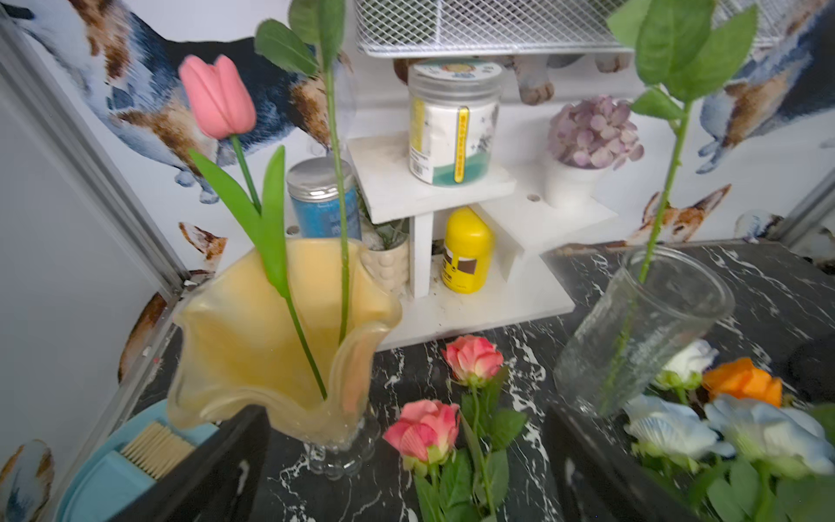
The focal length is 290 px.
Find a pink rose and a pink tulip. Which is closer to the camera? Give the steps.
Pink rose: at (474, 359), depth ≈ 35.3 cm
Pink tulip: at (218, 96), depth ≈ 18.1 cm
Depths: 18.1 < 35.3
Closer: pink tulip
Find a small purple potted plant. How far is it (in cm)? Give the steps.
Location: (592, 135)
Opposite edges: (556, 115), (605, 173)
Apparent size = √((605 - 556)² + (173 - 115)²) = 76 px
True size ≈ 8.1 cm
Distance from the camera = focal length × true size / apparent size = 290 × 8.1 / 76 = 30.9 cm
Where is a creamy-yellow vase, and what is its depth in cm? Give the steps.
Location: (227, 323)
Opposite edges: (272, 426), (299, 239)
Apparent size = √((299 - 272)² + (426 - 239)²) = 189 px
True size ≈ 12.8 cm
Distance from the camera = focal length × true size / apparent size = 290 × 12.8 / 189 = 19.6 cm
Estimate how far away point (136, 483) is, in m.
0.298
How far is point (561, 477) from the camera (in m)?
0.087
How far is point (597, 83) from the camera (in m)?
0.390
